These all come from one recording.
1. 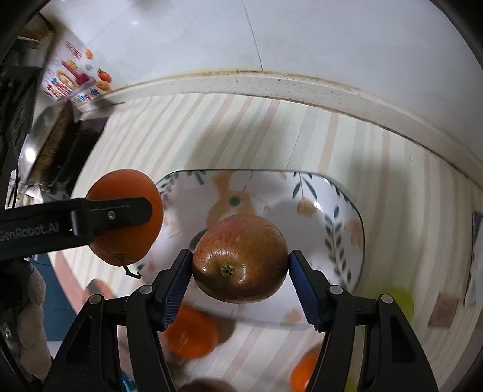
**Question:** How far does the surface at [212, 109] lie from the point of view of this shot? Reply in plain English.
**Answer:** The distance between the lens and the surface at [212, 109] is 286 millimetres.

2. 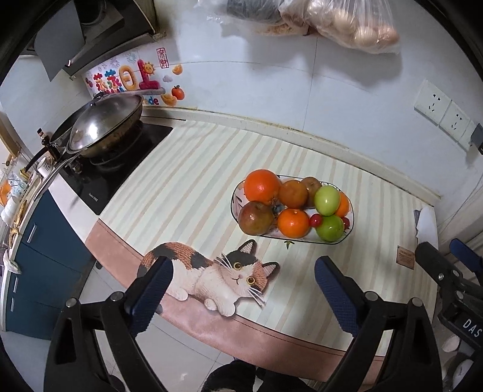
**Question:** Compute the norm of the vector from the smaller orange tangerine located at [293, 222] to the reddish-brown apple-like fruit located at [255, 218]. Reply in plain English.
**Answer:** Straight-line distance, the smaller orange tangerine located at [293, 222] to the reddish-brown apple-like fruit located at [255, 218]: 72 millimetres.

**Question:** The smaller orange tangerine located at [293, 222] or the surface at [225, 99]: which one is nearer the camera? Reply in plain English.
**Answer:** Of the smaller orange tangerine located at [293, 222] and the surface at [225, 99], the one in front from the camera's view is the smaller orange tangerine located at [293, 222].

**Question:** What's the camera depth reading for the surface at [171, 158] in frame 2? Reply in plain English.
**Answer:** The surface at [171, 158] in frame 2 has a depth from the camera of 515 millimetres.

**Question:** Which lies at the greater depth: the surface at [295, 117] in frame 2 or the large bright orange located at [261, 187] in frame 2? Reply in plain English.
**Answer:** In terms of distance to the camera, between the surface at [295, 117] in frame 2 and the large bright orange located at [261, 187] in frame 2 the larger belongs to the surface at [295, 117] in frame 2.

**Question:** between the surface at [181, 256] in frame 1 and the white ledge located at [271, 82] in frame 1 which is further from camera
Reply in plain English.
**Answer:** Of the pair the surface at [181, 256] in frame 1 and the white ledge located at [271, 82] in frame 1, the one farther out is the white ledge located at [271, 82] in frame 1.

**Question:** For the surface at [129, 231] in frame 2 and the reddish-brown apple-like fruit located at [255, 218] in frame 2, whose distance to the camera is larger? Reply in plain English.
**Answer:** Comparing the reddish-brown apple-like fruit located at [255, 218] in frame 2 and the surface at [129, 231] in frame 2, the more distant object is the surface at [129, 231] in frame 2.

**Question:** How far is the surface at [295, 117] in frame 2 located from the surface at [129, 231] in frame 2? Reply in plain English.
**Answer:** The distance of the surface at [295, 117] in frame 2 from the surface at [129, 231] in frame 2 is about 530 millimetres.

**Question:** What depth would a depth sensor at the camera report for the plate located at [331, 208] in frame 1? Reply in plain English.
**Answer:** Relative to the camera, the plate located at [331, 208] in frame 1 sits at a depth of 177 millimetres.

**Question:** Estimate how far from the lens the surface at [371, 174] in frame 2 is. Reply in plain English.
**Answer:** The surface at [371, 174] in frame 2 lies at roughly 451 millimetres from the camera.

